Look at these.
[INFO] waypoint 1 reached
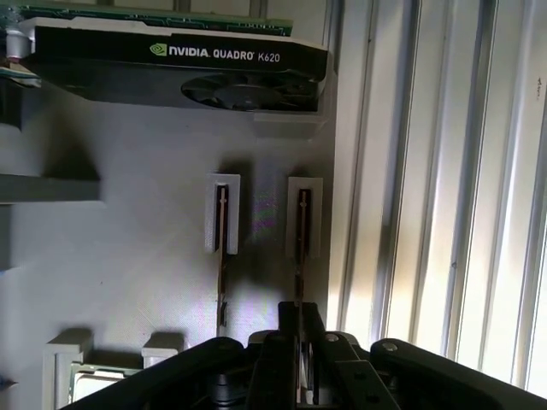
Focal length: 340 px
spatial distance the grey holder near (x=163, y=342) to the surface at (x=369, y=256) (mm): 113
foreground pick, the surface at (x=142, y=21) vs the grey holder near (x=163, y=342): surface at (x=142, y=21)
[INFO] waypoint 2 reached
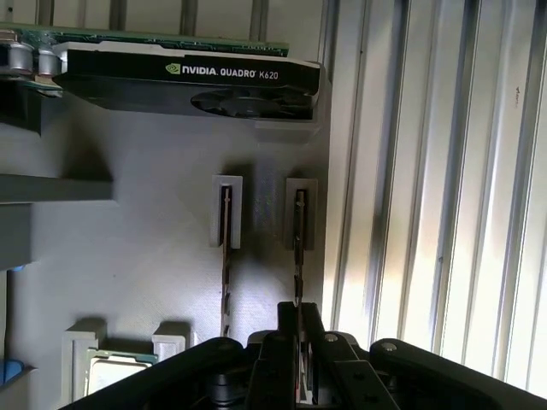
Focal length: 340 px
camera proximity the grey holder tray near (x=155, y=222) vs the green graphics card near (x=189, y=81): green graphics card
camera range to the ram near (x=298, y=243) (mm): 182
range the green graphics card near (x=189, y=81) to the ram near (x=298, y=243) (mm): 103
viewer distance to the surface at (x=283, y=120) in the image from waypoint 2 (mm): 176
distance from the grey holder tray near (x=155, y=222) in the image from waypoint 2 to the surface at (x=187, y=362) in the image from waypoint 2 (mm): 103
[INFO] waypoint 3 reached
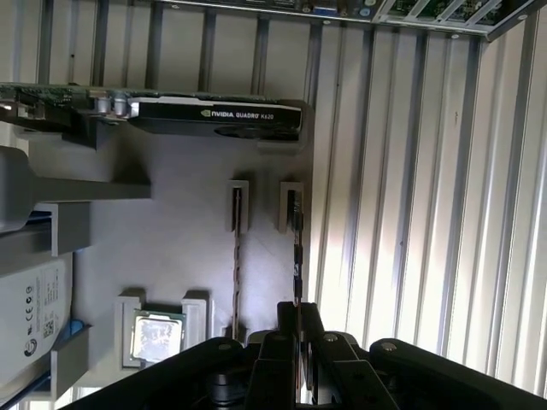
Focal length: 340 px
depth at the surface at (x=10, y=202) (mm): 111
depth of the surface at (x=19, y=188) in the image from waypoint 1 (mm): 114
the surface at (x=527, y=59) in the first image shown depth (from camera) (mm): 172
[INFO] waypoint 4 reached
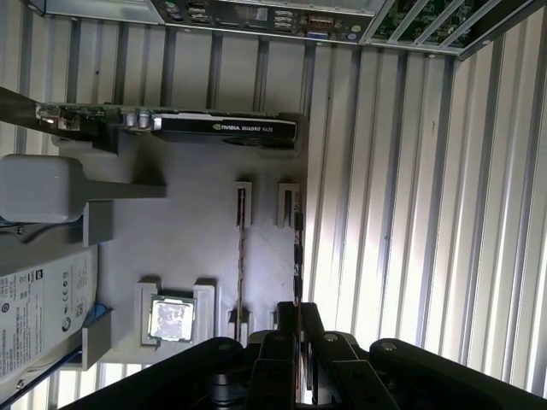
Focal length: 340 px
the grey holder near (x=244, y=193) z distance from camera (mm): 261
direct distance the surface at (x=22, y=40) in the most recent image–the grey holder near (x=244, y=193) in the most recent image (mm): 224
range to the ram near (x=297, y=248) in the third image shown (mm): 206
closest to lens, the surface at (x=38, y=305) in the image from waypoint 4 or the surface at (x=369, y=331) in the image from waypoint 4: surface at (x=38, y=305) in the image from waypoint 4
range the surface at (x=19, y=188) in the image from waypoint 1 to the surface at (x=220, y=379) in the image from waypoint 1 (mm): 93
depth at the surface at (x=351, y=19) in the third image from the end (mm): 184
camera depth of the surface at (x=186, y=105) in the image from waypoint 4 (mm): 279
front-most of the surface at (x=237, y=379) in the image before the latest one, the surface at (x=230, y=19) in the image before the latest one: surface at (x=237, y=379) in the image before the latest one
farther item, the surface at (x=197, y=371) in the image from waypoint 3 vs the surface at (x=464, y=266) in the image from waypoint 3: surface at (x=464, y=266) in the image from waypoint 3
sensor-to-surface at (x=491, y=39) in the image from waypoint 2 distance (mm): 186
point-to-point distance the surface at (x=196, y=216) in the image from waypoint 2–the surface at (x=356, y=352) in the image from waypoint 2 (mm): 110
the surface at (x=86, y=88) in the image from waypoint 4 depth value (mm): 278
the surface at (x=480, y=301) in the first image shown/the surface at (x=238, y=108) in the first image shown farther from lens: surface at (x=480, y=301) in the first image shown
